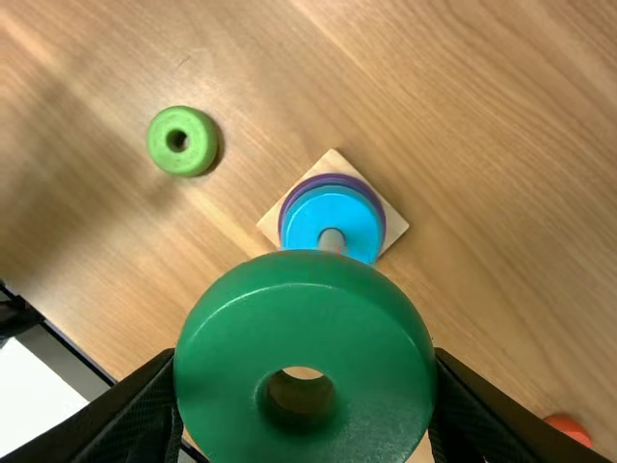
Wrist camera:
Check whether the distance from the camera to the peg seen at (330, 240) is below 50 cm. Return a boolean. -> true
